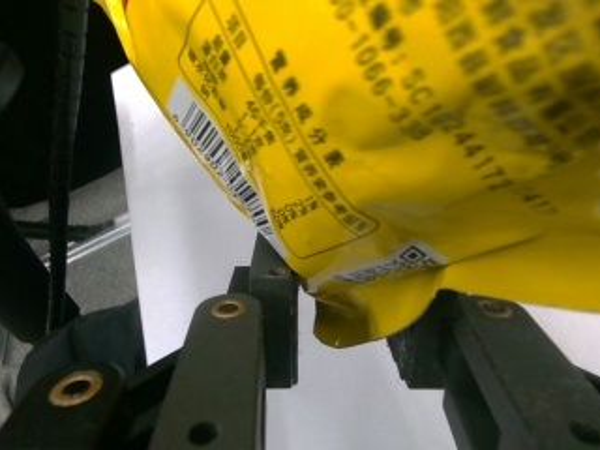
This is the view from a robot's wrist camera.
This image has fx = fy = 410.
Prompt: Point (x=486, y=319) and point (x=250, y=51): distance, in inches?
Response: 2.3 in

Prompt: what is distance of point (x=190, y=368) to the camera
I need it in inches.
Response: 2.4 in

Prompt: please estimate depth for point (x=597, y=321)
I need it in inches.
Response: 5.3 in

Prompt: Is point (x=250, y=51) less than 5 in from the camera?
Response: Yes

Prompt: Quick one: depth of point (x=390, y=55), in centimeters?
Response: 5.3 cm

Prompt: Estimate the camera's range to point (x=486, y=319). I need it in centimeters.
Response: 7.0 cm

